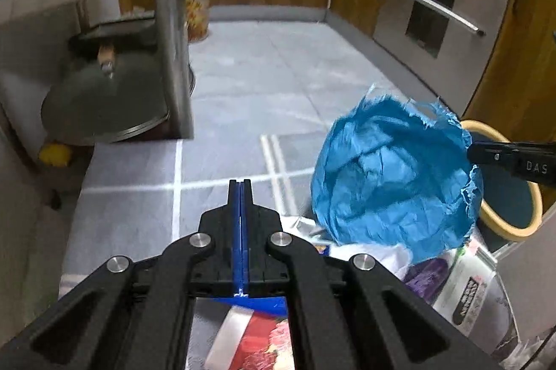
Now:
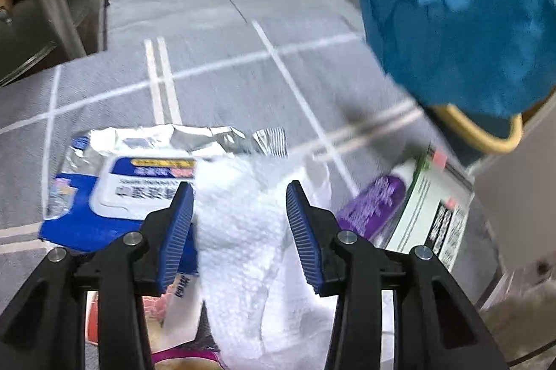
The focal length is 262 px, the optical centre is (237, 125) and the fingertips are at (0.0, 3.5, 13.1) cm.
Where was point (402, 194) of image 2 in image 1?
[446, 271]
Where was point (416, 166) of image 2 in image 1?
[456, 251]
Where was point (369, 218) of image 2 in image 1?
[425, 286]
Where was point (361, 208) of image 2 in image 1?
[421, 280]
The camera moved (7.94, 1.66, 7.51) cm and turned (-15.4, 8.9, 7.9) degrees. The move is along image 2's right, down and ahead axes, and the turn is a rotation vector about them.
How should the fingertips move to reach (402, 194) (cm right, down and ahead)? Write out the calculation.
Match in image 1: (446, 271)
Lens distortion: too large to triangulate
Depth ≈ 16.6 cm
Right of the camera ≈ 12.6 cm
Down from the camera ≈ 5.3 cm
From the fingertips = (right, down, depth) - fingertips = (12.6, 5.3, 16.6) - (0.0, 3.5, 13.1) = (12.6, 1.8, 3.5) cm
Between the fingers? no
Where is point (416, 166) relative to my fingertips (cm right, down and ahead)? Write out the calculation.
Match in image 1: (456, 251)
Lens distortion: too large to triangulate
Depth ≈ 19.5 cm
Right of the camera ≈ 16.3 cm
Down from the camera ≈ 3.8 cm
From the fingertips = (right, down, depth) - fingertips = (16.3, 3.8, 19.5) - (0.0, 3.5, 13.1) = (16.3, 0.3, 6.4) cm
Between the fingers? no
